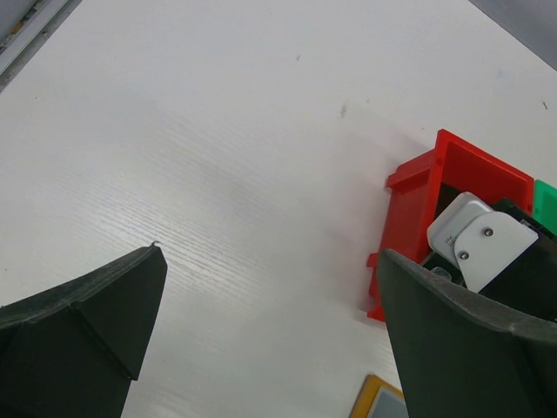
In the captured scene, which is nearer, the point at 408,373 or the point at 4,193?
the point at 408,373

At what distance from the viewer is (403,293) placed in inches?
4.55

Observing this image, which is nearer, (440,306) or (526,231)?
(440,306)

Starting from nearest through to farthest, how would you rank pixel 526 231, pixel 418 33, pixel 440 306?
pixel 440 306 < pixel 526 231 < pixel 418 33

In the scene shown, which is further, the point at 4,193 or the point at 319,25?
the point at 319,25

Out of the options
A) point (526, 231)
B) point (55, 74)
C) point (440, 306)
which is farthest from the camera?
point (55, 74)

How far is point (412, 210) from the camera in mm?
352

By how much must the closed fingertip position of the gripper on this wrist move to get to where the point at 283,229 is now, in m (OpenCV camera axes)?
(0.008, 0.001, 0.208)

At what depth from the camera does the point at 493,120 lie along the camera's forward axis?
19.05 inches

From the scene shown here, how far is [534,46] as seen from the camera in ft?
1.79

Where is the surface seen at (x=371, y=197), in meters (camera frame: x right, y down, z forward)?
(0.098, -0.012, 0.397)

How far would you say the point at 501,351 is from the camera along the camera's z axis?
63mm

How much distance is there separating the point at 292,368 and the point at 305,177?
7.07 inches

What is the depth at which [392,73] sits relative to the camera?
0.44 metres

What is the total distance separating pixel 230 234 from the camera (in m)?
0.34

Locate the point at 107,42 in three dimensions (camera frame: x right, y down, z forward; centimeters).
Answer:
(-15.5, -15.1, 34.2)

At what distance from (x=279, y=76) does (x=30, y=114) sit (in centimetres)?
22.9

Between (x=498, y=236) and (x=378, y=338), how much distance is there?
0.593 feet

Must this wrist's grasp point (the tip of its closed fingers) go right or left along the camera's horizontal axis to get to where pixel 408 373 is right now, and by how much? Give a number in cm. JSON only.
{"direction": "right", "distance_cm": 4.2}

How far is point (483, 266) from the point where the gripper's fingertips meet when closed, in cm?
15.4

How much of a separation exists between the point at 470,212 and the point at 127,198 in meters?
0.26

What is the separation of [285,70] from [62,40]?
0.678 feet

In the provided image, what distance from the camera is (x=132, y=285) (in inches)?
4.69

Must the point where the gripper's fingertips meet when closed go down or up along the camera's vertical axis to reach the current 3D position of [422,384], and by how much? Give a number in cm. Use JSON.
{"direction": "down", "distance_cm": 2.8}

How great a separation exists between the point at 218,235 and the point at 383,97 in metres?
0.25

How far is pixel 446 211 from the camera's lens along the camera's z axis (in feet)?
0.80

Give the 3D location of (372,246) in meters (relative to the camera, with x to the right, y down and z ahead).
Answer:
(0.097, 0.039, 0.386)
